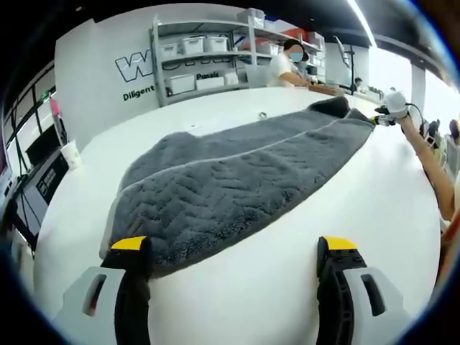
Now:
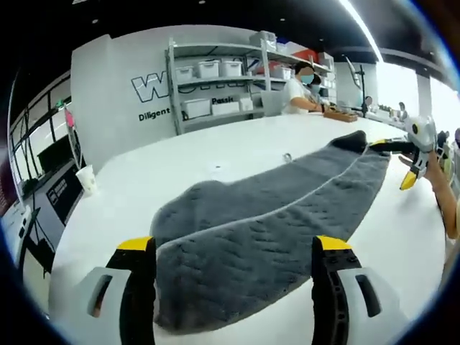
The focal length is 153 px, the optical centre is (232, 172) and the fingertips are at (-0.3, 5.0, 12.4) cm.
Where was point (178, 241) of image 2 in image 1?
[140, 182]
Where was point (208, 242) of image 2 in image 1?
[166, 179]
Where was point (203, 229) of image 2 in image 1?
[163, 169]
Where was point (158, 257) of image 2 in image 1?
[120, 201]
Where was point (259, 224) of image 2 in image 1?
[222, 165]
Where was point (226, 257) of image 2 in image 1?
[182, 192]
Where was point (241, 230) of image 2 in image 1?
[200, 168]
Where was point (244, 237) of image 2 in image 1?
[203, 174]
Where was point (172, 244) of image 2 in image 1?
[134, 185]
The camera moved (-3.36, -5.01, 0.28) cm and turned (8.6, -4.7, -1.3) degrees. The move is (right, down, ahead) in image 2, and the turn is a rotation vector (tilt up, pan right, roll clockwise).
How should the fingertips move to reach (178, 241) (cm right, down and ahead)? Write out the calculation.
Same point in image 1: (140, 182)
Lens distortion: too large to triangulate
Depth by eye ≈ 16.7 cm
Right of the camera ≈ -6.7 cm
Down from the camera ≈ 8.5 cm
From the fingertips = (right, down, depth) - fingertips = (-6.7, 8.5, 16.7) - (-0.3, 5.0, 12.4) = (-6.4, 3.5, 4.3) cm
Between the fingers? no
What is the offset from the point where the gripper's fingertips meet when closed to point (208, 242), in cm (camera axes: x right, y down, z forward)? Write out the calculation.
Same point in image 1: (166, 179)
Lens distortion: too large to triangulate
Depth by eye ≈ 16.2 cm
Right of the camera ≈ -2.9 cm
Down from the camera ≈ 8.1 cm
From the fingertips = (right, down, depth) - fingertips = (-2.9, 8.1, 16.2) - (-0.3, 5.0, 12.4) = (-2.6, 3.1, 3.8) cm
Between the fingers? no
